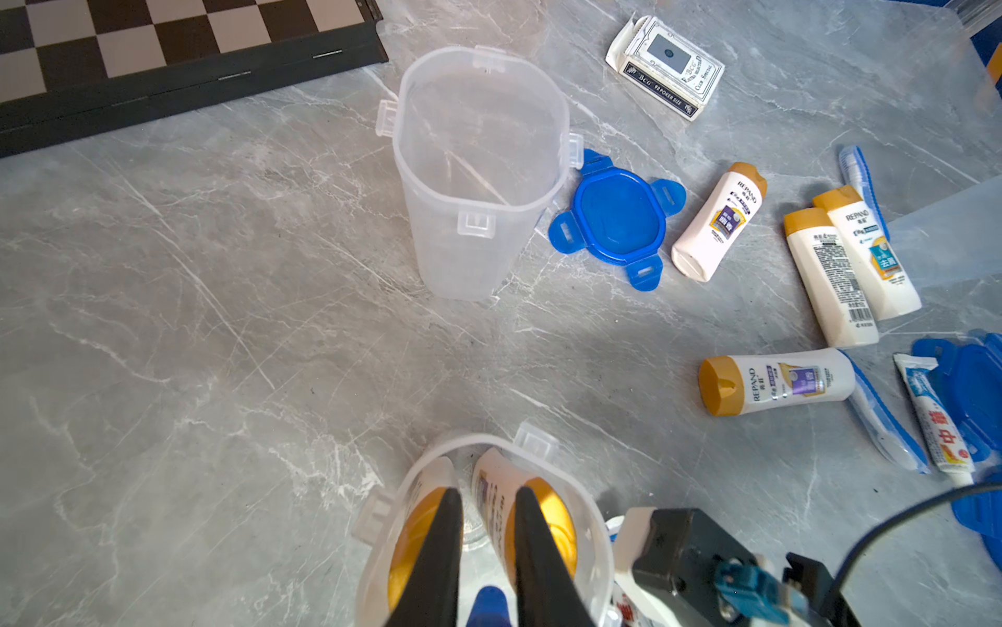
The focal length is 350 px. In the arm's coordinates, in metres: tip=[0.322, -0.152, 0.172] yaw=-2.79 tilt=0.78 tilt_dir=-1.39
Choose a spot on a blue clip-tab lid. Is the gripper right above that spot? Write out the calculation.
Blue clip-tab lid: at (619, 211)
Spot straight below the gripper: (452, 456)
Error right in the image: about 0.139 m
Error up in the image: about 0.187 m
Image right, in the arm's axes = (cos(yaw), sin(yaw)) = (cos(-2.79), sin(-2.79)) = (-0.939, -0.344)
Image up, in the arm's axes = (-sin(yaw), cos(yaw)) = (0.344, -0.939)
Move = error right * image right + error up * image up = 0.139 * (-0.939, -0.344) + 0.187 * (0.344, -0.939) = (-0.066, -0.223) m
Target = tip + move = (0.322, -0.152) + (-0.066, -0.223) = (0.256, -0.375) m
Distance to move = sqrt((-0.066)^2 + (-0.223)^2) = 0.233 m
Lined up (within 0.02 m)? 0.233 >= 0.02, so no
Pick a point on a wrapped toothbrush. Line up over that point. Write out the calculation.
Wrapped toothbrush: at (878, 424)
Spot straight below the gripper: (452, 456)
Error right in the image: about 0.346 m
Error up in the image: about 0.019 m
Image right, in the arm's axes = (cos(yaw), sin(yaw)) = (cos(-2.79), sin(-2.79)) = (-0.939, -0.344)
Image up, in the arm's axes = (-sin(yaw), cos(yaw)) = (0.344, -0.939)
Move = error right * image right + error up * image up = 0.346 * (-0.939, -0.344) + 0.019 * (0.344, -0.939) = (-0.318, -0.137) m
Target = tip + move = (0.322, -0.152) + (-0.318, -0.137) = (0.004, -0.289) m
Distance to move = sqrt((-0.318)^2 + (-0.137)^2) = 0.346 m
Lined up to begin with (within 0.02 m)? 0.346 >= 0.02, so no
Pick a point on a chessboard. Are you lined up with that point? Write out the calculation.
Chessboard: at (162, 50)
Spot straight below the gripper: (452, 456)
Error right in the image: about -0.216 m
Error up in the image: about 0.257 m
Image right, in the arm's axes = (cos(yaw), sin(yaw)) = (cos(-2.79), sin(-2.79)) = (-0.939, -0.344)
Image up, in the arm's axes = (-sin(yaw), cos(yaw)) = (0.344, -0.939)
Move = error right * image right + error up * image up = -0.216 * (-0.939, -0.344) + 0.257 * (0.344, -0.939) = (0.291, -0.167) m
Target = tip + move = (0.322, -0.152) + (0.291, -0.167) = (0.613, -0.319) m
Distance to move = sqrt(0.291^2 + (-0.167)^2) = 0.336 m
Lined up (within 0.02 m)? 0.336 >= 0.02, so no
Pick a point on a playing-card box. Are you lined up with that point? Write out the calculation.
Playing-card box: at (665, 64)
Spot straight below the gripper: (452, 456)
Error right in the image: about 0.196 m
Error up in the image: about 0.334 m
Image right, in the arm's axes = (cos(yaw), sin(yaw)) = (cos(-2.79), sin(-2.79)) = (-0.939, -0.344)
Image up, in the arm's axes = (-sin(yaw), cos(yaw)) = (0.344, -0.939)
Move = error right * image right + error up * image up = 0.196 * (-0.939, -0.344) + 0.334 * (0.344, -0.939) = (-0.069, -0.381) m
Target = tip + move = (0.322, -0.152) + (-0.069, -0.381) = (0.253, -0.533) m
Distance to move = sqrt((-0.069)^2 + (-0.381)^2) = 0.387 m
Lined up (within 0.02 m)? 0.387 >= 0.02, so no
